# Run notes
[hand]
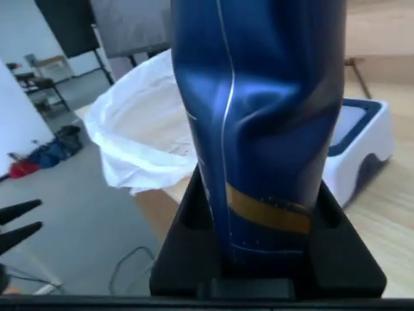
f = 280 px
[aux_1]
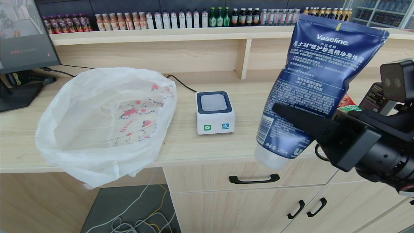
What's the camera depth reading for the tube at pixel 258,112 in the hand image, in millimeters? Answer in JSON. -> {"estimate_mm": 50}
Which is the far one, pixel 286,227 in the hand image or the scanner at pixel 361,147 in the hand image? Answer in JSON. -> {"estimate": "scanner at pixel 361,147 in the hand image"}
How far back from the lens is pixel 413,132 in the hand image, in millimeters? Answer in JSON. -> {"estimate_mm": 321}
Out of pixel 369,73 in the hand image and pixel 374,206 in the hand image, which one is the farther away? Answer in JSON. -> {"estimate": "pixel 369,73 in the hand image"}
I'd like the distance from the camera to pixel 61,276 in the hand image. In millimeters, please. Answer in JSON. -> {"estimate_mm": 1578}
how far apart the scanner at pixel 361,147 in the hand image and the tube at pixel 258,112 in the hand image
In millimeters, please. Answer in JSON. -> {"estimate_mm": 243}
